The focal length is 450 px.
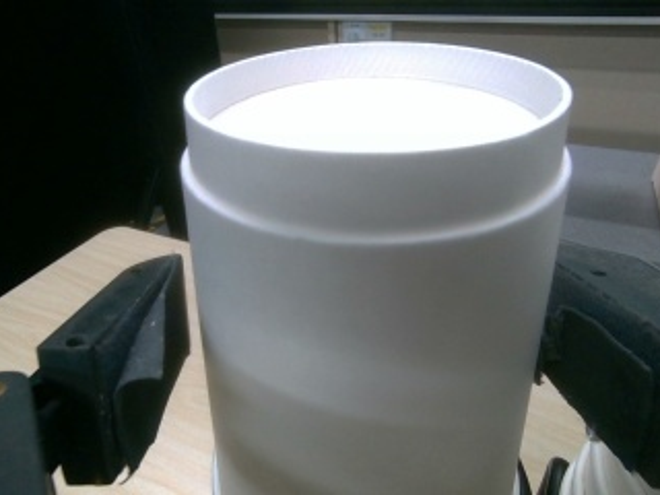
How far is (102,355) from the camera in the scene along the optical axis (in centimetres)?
6.3

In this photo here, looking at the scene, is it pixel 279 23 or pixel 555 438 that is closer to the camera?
pixel 555 438

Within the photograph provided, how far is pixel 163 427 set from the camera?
313 mm

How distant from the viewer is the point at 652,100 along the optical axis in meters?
1.310

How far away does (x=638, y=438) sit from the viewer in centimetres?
6.9

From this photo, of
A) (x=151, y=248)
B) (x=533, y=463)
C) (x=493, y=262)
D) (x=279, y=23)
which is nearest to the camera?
(x=493, y=262)

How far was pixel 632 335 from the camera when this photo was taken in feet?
0.230

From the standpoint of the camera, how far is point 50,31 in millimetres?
832

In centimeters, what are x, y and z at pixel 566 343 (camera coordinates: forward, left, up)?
(8.3, -4.3, -1.8)

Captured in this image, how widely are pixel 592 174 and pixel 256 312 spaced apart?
2.232 m

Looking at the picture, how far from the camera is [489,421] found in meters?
0.073

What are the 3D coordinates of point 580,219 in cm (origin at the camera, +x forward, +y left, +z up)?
(167.7, -92.5, 10.3)

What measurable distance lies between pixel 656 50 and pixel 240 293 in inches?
62.12

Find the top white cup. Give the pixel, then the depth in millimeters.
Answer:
(376, 238), 53 millimeters

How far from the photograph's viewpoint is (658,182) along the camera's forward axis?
1769mm

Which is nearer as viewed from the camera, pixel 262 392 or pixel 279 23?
pixel 262 392

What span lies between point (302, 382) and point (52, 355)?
35 millimetres
